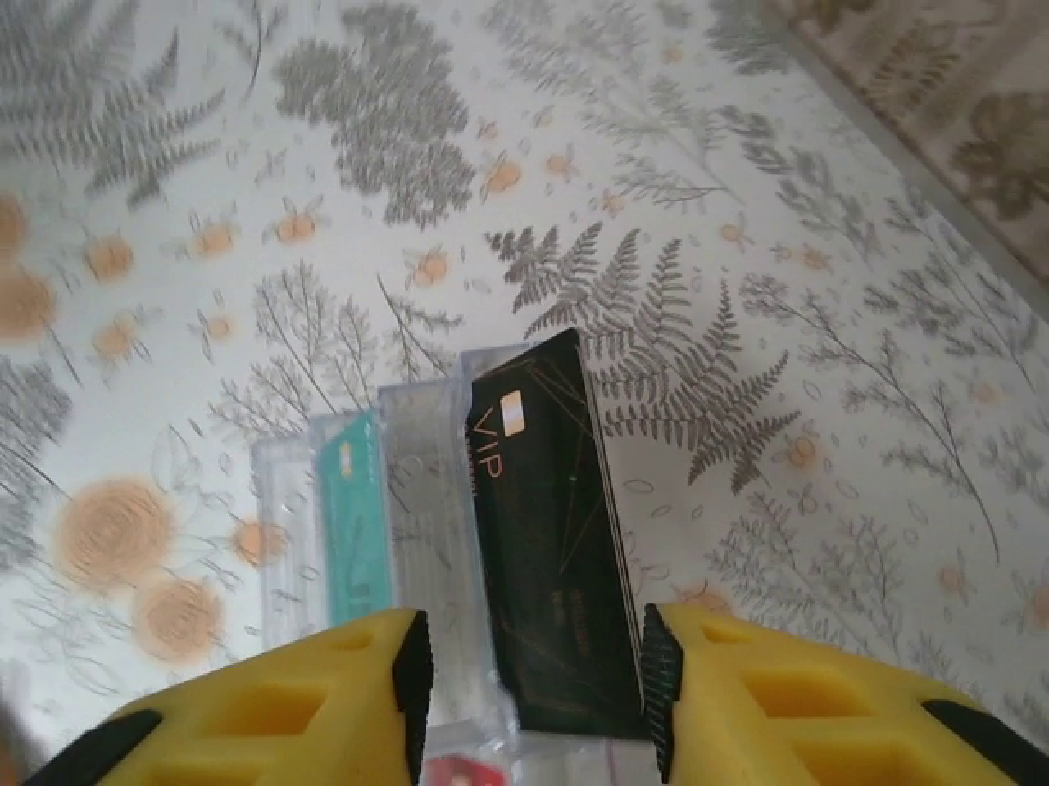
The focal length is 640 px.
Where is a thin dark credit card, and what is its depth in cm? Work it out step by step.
Position in the image: (548, 524)
Edges: (524, 352), (580, 734)
Apparent size = sqrt((580 - 524)**2 + (734 - 352)**2) = 386 px
True size ~ 9.4 cm
Depth = focal length * true size / apparent size = 640 * 9.4 / 386 = 15.6 cm
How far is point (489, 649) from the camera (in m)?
0.18
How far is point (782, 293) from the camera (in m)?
0.30
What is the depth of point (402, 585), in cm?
17.5
